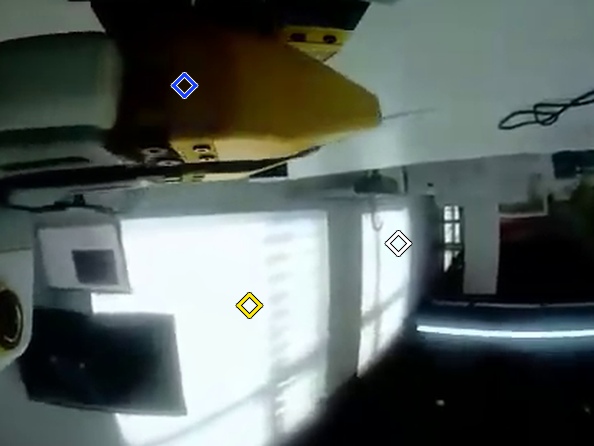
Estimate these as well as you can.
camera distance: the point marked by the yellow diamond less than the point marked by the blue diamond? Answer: No
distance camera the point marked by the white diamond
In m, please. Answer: 3.58 metres
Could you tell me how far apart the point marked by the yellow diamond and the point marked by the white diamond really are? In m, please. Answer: 2.42 metres
